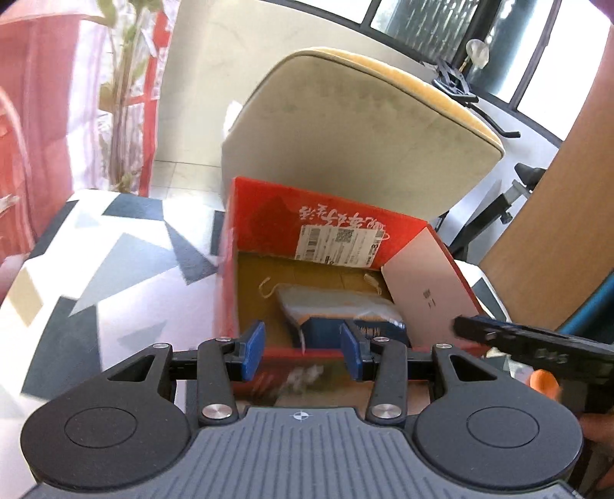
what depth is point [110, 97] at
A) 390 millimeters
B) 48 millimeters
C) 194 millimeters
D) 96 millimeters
A) 390 millimeters
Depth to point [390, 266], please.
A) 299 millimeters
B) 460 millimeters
B) 460 millimeters
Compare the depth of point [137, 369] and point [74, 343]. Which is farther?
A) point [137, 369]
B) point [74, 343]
B) point [74, 343]
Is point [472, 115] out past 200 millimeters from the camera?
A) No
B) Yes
B) Yes
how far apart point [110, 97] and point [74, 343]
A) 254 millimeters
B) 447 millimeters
B) 447 millimeters
